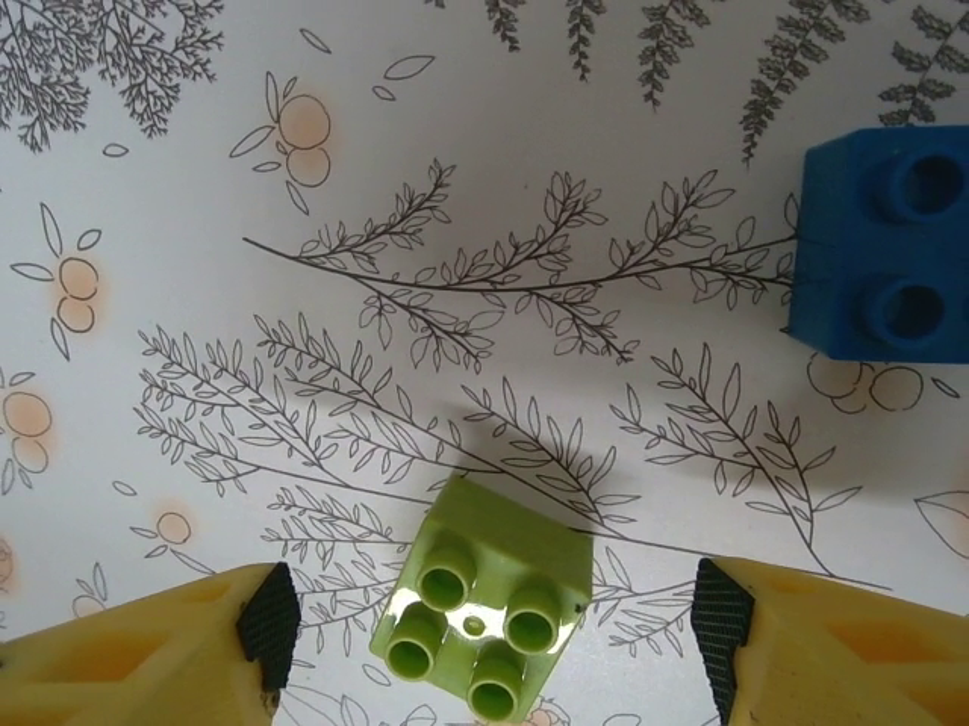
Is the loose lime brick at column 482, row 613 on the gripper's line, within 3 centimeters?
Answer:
yes
